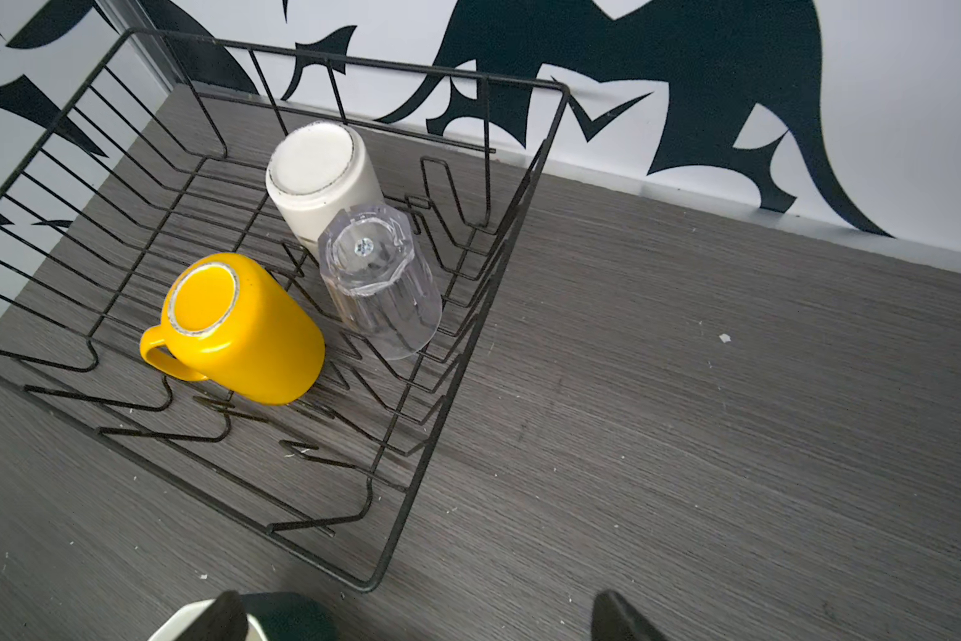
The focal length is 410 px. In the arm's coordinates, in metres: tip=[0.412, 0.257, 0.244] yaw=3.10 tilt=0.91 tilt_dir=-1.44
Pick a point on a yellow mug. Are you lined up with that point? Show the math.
Yellow mug: pixel (239, 335)
Going straight down, the gripper lands at: (494, 587)
Offset right in the picture ≈ -0.140 m
Offset up in the picture ≈ 0.133 m
Picture right, in the arm's axes = (cos(yaw), sin(yaw)) = (cos(3.10), sin(3.10)) = (-0.999, 0.042)
Picture up, in the arm's axes = (-sin(yaw), cos(yaw)) = (-0.042, -0.999)
Move = offset right * picture right + offset up * picture up = -0.140 * (-0.999, 0.042) + 0.133 * (-0.042, -0.999) = (0.134, -0.139) m
New position = tip + move = (0.412, 0.257) + (0.134, -0.139) = (0.546, 0.118) m
Distance to move = sqrt(0.134^2 + (-0.139)^2) = 0.193 m
Lined up (within 0.02 m)? 0.193 >= 0.02, so no
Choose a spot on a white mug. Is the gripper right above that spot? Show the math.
White mug: pixel (321, 178)
Going straight down, the gripper lands at: (494, 587)
Offset right in the picture ≈ -0.101 m
Offset up in the picture ≈ 0.251 m
Picture right, in the arm's axes = (cos(yaw), sin(yaw)) = (cos(3.10), sin(3.10)) = (-0.999, 0.042)
Picture up, in the arm's axes = (-sin(yaw), cos(yaw)) = (-0.042, -0.999)
Move = offset right * picture right + offset up * picture up = -0.101 * (-0.999, 0.042) + 0.251 * (-0.042, -0.999) = (0.090, -0.255) m
New position = tip + move = (0.412, 0.257) + (0.090, -0.255) = (0.502, 0.002) m
Distance to move = sqrt(0.090^2 + (-0.255)^2) = 0.270 m
Lined up (within 0.02 m)? 0.270 >= 0.02, so no
